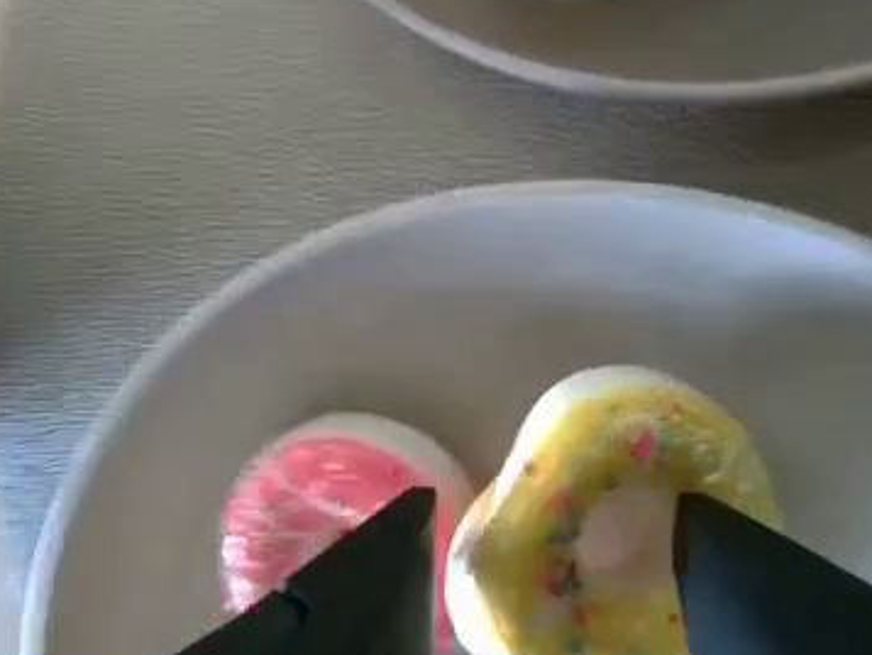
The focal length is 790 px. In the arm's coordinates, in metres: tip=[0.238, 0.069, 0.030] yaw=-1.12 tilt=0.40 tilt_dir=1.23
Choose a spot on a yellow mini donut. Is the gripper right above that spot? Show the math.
Yellow mini donut: at (611, 560)
Going straight down, the gripper lands at: (572, 532)
Gap right in the picture ≈ 0.006 m
Gap up in the picture ≈ -0.003 m
Picture right, in the arm's axes = (cos(yaw), sin(yaw)) = (cos(-1.12), sin(-1.12)) = (0.436, -0.900)
Picture up, in the arm's axes = (-sin(yaw), cos(yaw)) = (0.900, 0.436)
Move = gap right * picture right + gap up * picture up = 0.006 * (0.436, -0.900) + (-0.003) * (0.900, 0.436) = (0.000, -0.007) m
Goal = tip + move = (0.238, 0.069) + (0.000, -0.007) = (0.238, 0.062) m
Length of the move = sqrt(0.000^2 + (-0.007)^2) = 0.007 m
Lined up (within 0.02 m)? 0.007 < 0.02, so yes
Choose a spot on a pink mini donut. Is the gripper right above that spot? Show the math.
Pink mini donut: at (323, 507)
Going straight down, the gripper lands at: (572, 532)
Gap right in the picture ≈ -0.041 m
Gap up in the picture ≈ 0.001 m
Picture right, in the arm's axes = (cos(yaw), sin(yaw)) = (cos(-1.12), sin(-1.12)) = (0.436, -0.900)
Picture up, in the arm's axes = (-sin(yaw), cos(yaw)) = (0.900, 0.436)
Move = gap right * picture right + gap up * picture up = -0.041 * (0.436, -0.900) + 0.001 * (0.900, 0.436) = (-0.017, 0.037) m
Goal = tip + move = (0.238, 0.069) + (-0.017, 0.037) = (0.221, 0.106) m
Length of the move = sqrt((-0.017)^2 + 0.037^2) = 0.041 m
Lined up (within 0.02 m)? 0.041 >= 0.02, so no
